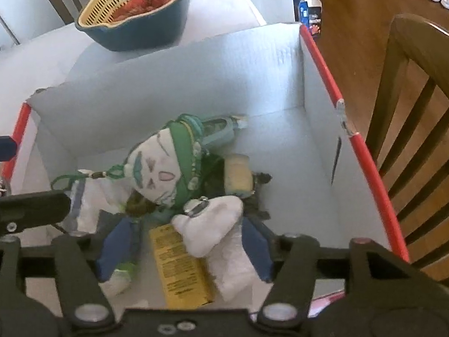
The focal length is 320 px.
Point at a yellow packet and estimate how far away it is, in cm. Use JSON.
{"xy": [181, 272], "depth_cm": 23.6}
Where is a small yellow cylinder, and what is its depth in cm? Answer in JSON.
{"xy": [237, 178], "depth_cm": 25.3}
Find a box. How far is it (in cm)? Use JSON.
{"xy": [319, 161], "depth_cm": 29.0}
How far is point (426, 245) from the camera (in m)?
0.754
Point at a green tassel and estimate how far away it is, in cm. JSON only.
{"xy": [160, 167], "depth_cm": 24.1}
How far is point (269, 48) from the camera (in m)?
0.272
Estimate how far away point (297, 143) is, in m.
0.309
